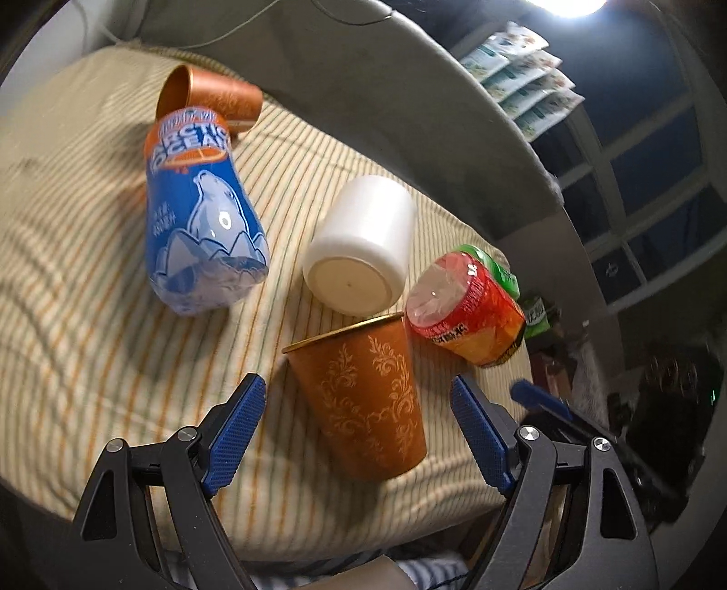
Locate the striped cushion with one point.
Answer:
(82, 327)

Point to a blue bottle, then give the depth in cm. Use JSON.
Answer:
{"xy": [200, 213], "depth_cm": 10.3}

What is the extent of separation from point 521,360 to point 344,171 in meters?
0.386

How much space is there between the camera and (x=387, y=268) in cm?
16.8

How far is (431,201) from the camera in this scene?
1.338 ft

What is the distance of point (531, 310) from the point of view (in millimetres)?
711

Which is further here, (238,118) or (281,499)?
(238,118)

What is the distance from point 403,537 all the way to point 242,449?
17.5 centimetres

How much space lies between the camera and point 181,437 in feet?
0.225

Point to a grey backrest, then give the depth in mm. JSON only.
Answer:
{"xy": [386, 91], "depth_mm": 323}

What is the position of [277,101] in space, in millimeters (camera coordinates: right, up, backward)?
(-117, 292, -320)

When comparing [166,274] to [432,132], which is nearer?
[166,274]

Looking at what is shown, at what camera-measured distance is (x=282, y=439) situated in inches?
5.75

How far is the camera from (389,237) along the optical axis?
0.175m

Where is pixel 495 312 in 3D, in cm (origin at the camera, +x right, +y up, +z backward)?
(11.5, -0.9, -21.6)

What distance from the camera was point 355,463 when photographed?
0.131 meters

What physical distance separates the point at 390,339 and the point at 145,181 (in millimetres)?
207

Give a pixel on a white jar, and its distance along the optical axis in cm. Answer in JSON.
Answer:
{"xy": [364, 245], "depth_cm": 16.3}

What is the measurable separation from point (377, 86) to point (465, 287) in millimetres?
325

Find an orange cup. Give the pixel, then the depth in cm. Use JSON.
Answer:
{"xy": [364, 400], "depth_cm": 12.6}

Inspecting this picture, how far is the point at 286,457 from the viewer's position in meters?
0.142

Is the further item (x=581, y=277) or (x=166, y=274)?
(x=581, y=277)

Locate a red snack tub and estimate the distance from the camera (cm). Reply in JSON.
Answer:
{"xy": [468, 313], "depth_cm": 20.7}
